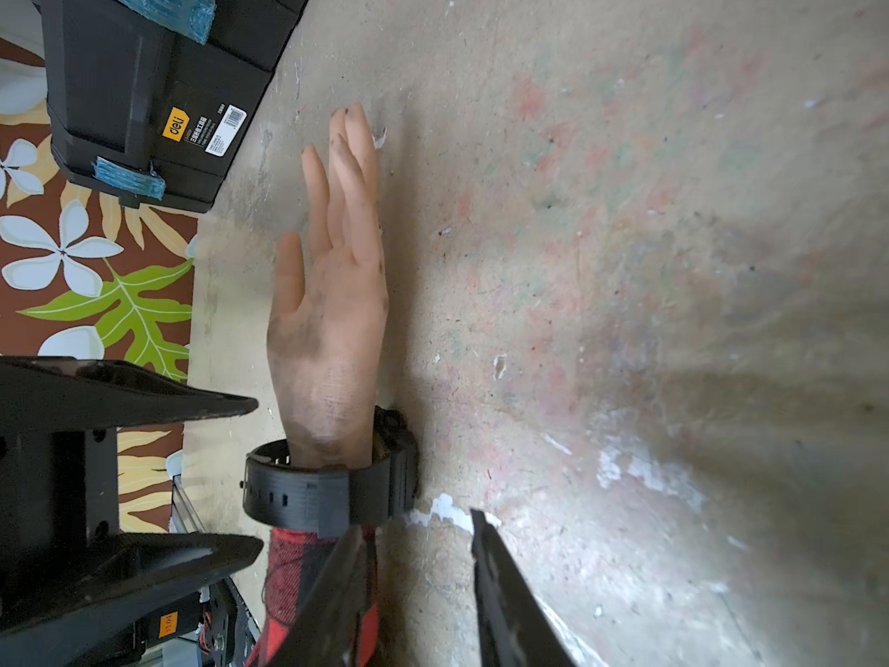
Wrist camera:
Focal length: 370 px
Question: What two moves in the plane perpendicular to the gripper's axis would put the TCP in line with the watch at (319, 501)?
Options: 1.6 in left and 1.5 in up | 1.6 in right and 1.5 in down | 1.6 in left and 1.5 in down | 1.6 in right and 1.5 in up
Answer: 1.6 in left and 1.5 in down

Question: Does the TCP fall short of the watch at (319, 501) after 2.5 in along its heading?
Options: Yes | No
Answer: No

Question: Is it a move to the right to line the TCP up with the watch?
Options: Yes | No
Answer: No

